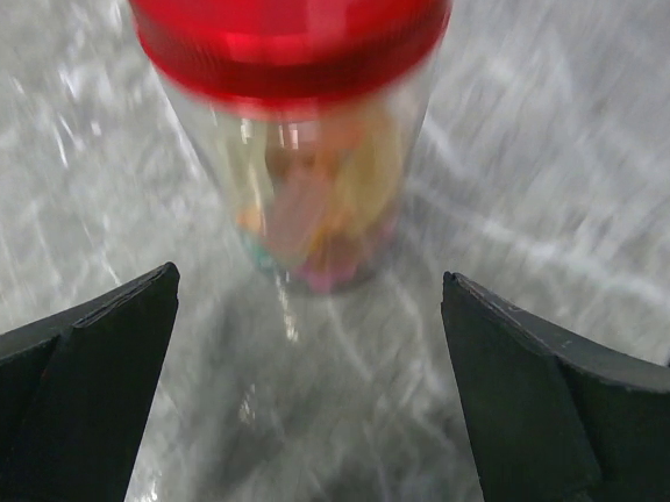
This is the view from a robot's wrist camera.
**Question:** How far is the red lid laterally from where the fingertips are?
**Answer:** left: 0.3 centimetres

**Question:** Give the distance from the end effector fingertips to the jar.
Options: 4.9 centimetres | 9.1 centimetres
**Answer:** 9.1 centimetres

